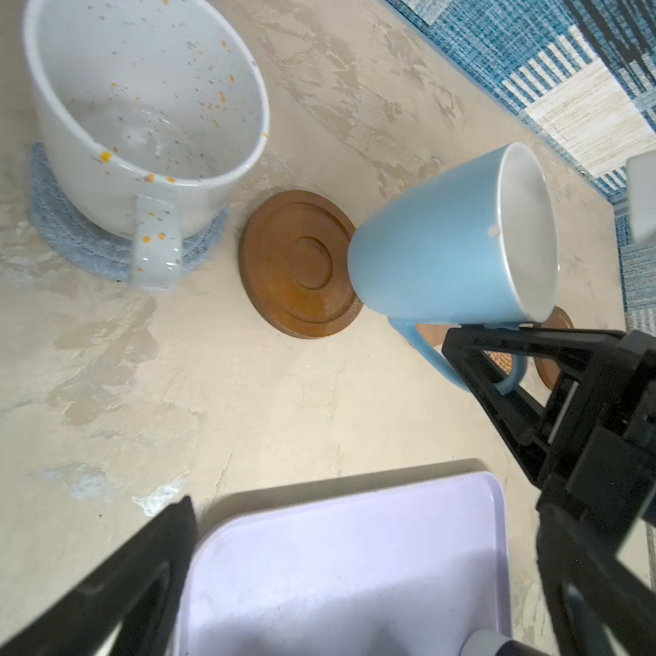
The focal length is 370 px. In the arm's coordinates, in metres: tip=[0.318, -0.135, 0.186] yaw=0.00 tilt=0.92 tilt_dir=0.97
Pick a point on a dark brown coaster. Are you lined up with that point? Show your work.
Dark brown coaster: at (292, 267)
Where the gripper would land if it went straight down: (194, 465)
Offset right in the picture ≈ 0.054 m
Offset up in the picture ≈ 0.130 m
Picture right, in the arm's axes = (cos(yaw), sin(yaw)) = (cos(0.00), sin(0.00)) = (1.000, 0.000)
Picture up, in the arm's axes = (-sin(yaw), cos(yaw)) = (0.000, 1.000)
Move = offset right × picture right + offset up × picture up = 0.054 × (1.000, 0.000) + 0.130 × (0.000, 1.000) = (0.054, 0.130) m
New position = tip + move = (0.318, -0.135) + (0.054, 0.130) = (0.372, -0.005) m
Length of the move = √(0.054² + 0.130²) = 0.141 m
Lined up (within 0.02 m)? 0.141 ≥ 0.02, so no
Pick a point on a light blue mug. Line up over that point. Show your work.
Light blue mug: at (445, 250)
Where the gripper would land if it went straight down: (194, 465)
Offset right in the picture ≈ 0.066 m
Offset up in the picture ≈ 0.096 m
Picture right, in the arm's axes = (cos(yaw), sin(yaw)) = (cos(0.00), sin(0.00)) = (1.000, 0.000)
Picture up, in the arm's axes = (-sin(yaw), cos(yaw)) = (0.000, 1.000)
Move = offset right × picture right + offset up × picture up = 0.066 × (1.000, 0.000) + 0.096 × (0.000, 1.000) = (0.066, 0.096) m
New position = tip + move = (0.318, -0.135) + (0.066, 0.096) = (0.384, -0.039) m
Length of the move = √(0.066² + 0.096²) = 0.116 m
Lined up before the move (within 0.02 m)? 0.116 ≥ 0.02, so no
